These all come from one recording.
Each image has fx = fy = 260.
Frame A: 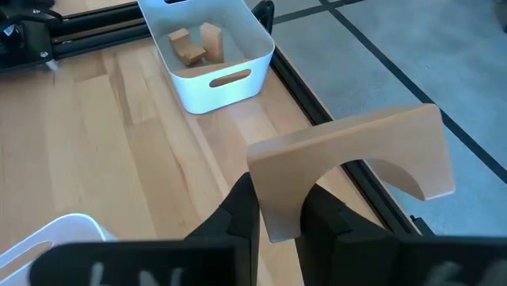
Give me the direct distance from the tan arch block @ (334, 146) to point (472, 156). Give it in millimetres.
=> 1722mm
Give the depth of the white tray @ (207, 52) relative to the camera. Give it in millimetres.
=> 396mm
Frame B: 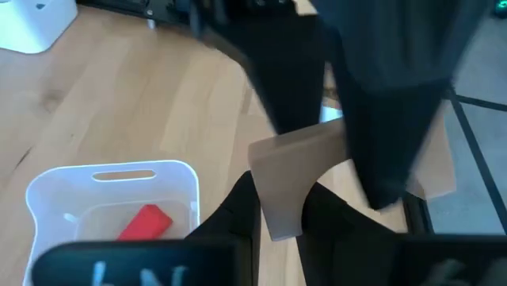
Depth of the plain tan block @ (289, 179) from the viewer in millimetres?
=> 84mm
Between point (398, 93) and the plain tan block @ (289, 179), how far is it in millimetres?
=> 40mm
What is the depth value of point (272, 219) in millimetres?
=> 86mm
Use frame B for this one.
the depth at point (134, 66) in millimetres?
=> 393mm
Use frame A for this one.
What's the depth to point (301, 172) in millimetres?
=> 83mm
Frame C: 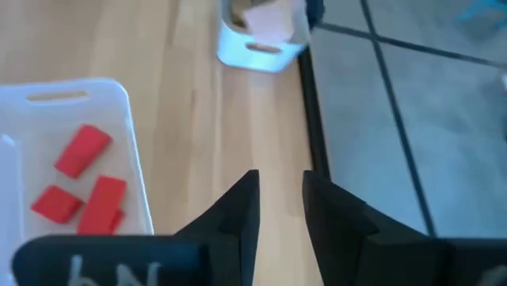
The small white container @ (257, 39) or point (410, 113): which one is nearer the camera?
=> the small white container @ (257, 39)
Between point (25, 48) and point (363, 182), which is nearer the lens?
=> point (25, 48)
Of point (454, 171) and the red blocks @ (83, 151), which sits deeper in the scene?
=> point (454, 171)
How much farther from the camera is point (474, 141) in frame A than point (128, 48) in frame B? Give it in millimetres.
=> 1005mm
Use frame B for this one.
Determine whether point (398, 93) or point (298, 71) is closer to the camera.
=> point (398, 93)
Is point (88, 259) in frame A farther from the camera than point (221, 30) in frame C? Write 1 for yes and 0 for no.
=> 0
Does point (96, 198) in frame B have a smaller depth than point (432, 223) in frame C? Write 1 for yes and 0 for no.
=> 1
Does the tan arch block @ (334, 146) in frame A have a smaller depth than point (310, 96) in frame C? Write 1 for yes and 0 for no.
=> 1
